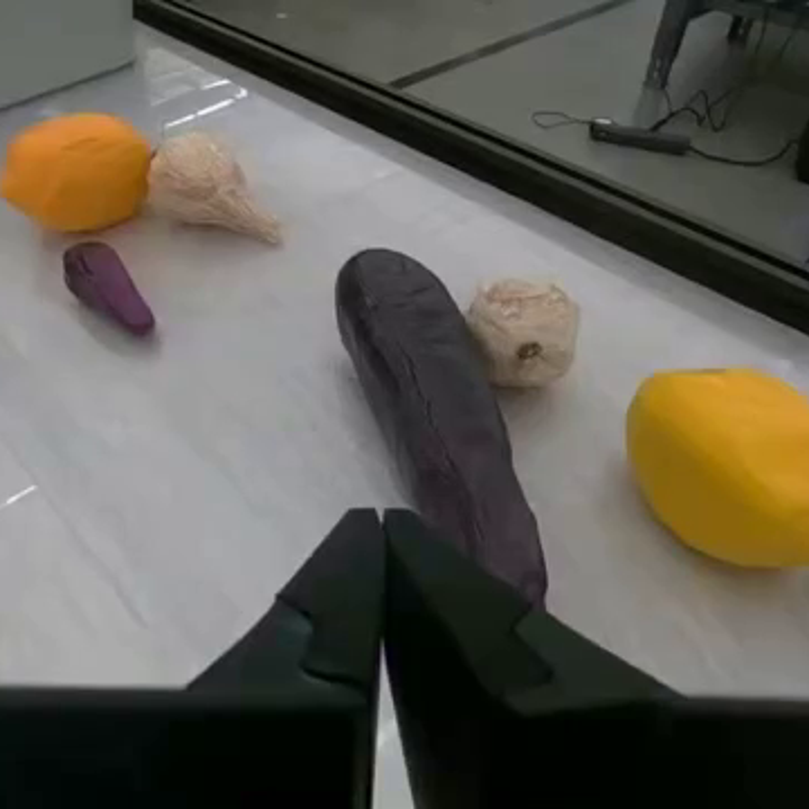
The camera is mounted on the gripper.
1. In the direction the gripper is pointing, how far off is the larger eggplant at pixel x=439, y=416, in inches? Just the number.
4.4
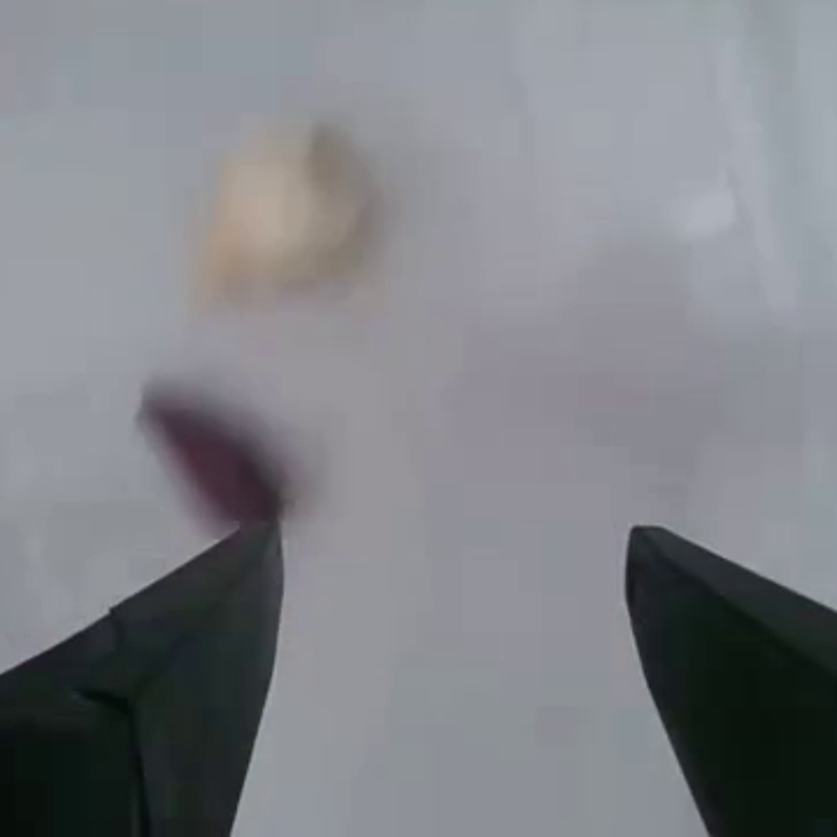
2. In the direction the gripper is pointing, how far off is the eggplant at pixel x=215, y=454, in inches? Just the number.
4.6
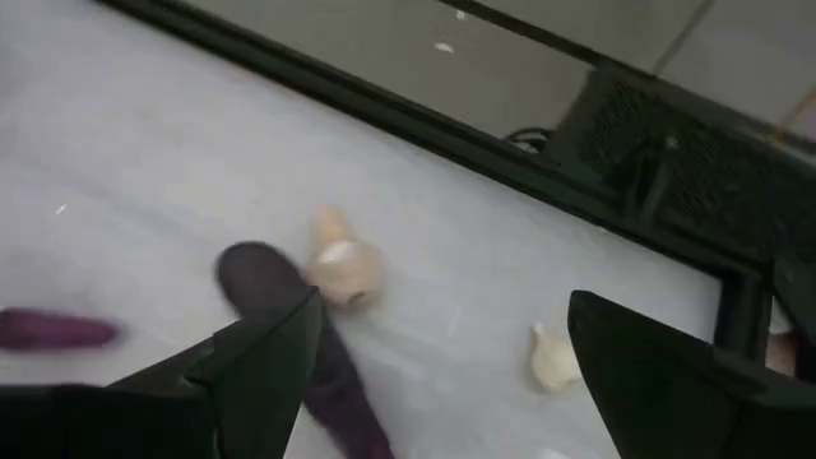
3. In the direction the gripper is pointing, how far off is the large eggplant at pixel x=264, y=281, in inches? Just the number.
3.9
